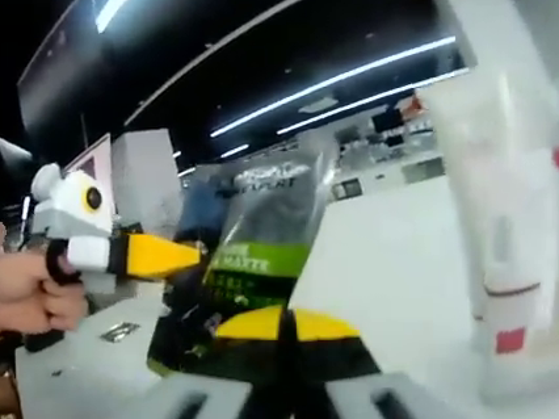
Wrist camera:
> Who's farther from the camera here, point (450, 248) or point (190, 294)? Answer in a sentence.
Between point (450, 248) and point (190, 294), the more distant from the lens is point (450, 248).
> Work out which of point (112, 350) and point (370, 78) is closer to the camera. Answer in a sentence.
Of point (112, 350) and point (370, 78), the lower depth value goes to point (112, 350).
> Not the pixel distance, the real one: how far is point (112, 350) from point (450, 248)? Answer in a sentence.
A straight line from point (112, 350) to point (450, 248) would be 502 mm long.
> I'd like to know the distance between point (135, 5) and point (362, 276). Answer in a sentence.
Measured in 3D, the distance from point (135, 5) to point (362, 276) is 2864 mm.
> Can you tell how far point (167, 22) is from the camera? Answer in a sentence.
The estimated depth of point (167, 22) from the camera is 2235 mm.
